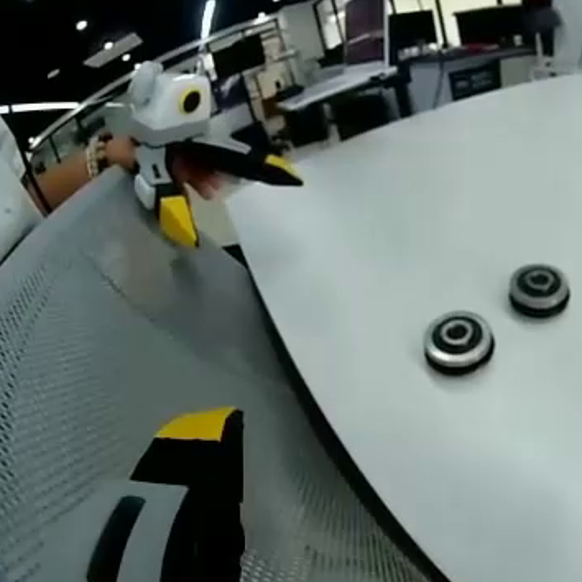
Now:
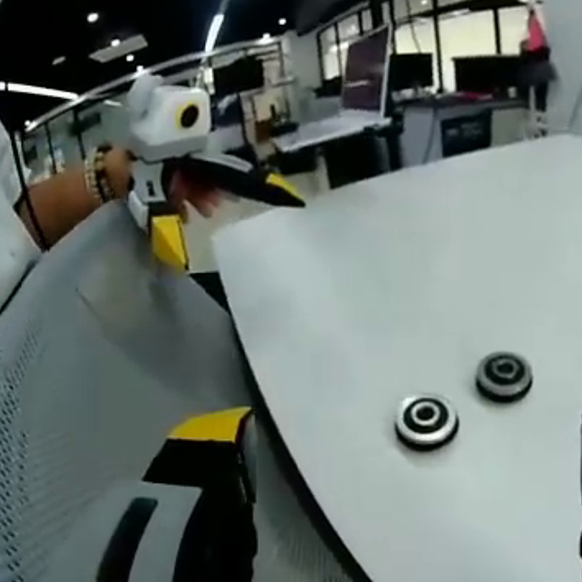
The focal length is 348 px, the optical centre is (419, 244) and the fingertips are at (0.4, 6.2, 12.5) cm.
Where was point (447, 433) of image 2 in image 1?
[482, 352]
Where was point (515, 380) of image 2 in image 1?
[551, 292]
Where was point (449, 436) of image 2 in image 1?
[484, 355]
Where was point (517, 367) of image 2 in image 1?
[552, 278]
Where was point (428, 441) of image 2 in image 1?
[461, 363]
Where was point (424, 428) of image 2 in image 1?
[457, 348]
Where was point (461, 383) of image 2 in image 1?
[493, 299]
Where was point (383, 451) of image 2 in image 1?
[414, 378]
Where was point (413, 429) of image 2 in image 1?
[444, 351]
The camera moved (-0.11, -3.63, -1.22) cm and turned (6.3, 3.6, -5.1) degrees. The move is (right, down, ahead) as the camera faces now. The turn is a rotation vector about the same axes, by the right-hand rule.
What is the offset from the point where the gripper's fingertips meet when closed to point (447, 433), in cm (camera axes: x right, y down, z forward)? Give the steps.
Same point in image 1: (482, 352)
Lens distortion: too large to triangulate
Depth by eye ≈ 20.5 cm
Right of the camera ≈ 1.8 cm
Down from the camera ≈ 12.5 cm
Offset = (right, down, depth) - fingertips = (1.8, 12.5, 20.5) - (0.4, 6.2, 12.5) = (1.4, 6.3, 8.0) cm
Would the fingertips close on that exact spot? no
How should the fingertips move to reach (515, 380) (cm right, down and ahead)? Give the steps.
Same point in image 1: (551, 292)
Lens distortion: too large to triangulate
Depth by eye ≈ 23.8 cm
Right of the camera ≈ 7.1 cm
Down from the camera ≈ 10.1 cm
Offset = (right, down, depth) - fingertips = (7.1, 10.1, 23.8) - (0.4, 6.2, 12.5) = (6.7, 3.9, 11.3) cm
Would the fingertips close on that exact spot? no
